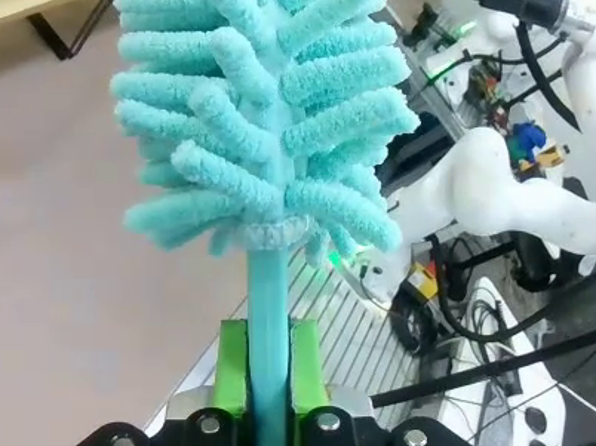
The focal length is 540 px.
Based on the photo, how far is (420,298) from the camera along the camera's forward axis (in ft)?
4.090

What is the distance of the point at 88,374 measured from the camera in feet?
1.862

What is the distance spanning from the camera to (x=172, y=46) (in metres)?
0.113

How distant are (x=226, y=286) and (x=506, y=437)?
0.801 metres

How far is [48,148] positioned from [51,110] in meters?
0.067

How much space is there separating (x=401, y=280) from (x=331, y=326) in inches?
9.82

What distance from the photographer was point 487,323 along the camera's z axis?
1.271 metres

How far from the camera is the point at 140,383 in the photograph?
0.613 meters

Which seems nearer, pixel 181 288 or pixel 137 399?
pixel 137 399

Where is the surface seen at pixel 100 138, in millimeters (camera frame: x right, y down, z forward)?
(-286, -123, 737)

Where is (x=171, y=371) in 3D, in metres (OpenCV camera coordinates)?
(-0.159, 0.190, 0.655)

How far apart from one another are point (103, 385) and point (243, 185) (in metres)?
0.544

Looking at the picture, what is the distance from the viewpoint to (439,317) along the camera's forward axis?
1266mm

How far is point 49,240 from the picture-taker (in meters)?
0.605

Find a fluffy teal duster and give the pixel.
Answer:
(254,60)

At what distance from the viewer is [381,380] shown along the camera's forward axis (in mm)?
1080

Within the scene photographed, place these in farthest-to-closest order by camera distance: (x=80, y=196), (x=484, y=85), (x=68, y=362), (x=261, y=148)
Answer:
(x=484, y=85)
(x=80, y=196)
(x=68, y=362)
(x=261, y=148)

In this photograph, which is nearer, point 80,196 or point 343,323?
point 80,196
